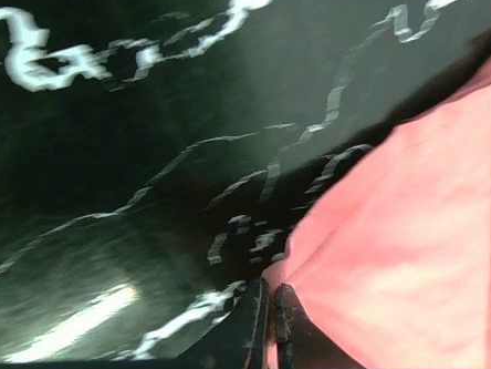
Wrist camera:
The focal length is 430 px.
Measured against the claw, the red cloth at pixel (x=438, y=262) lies right.
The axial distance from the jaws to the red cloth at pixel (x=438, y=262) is 8.7 centimetres.
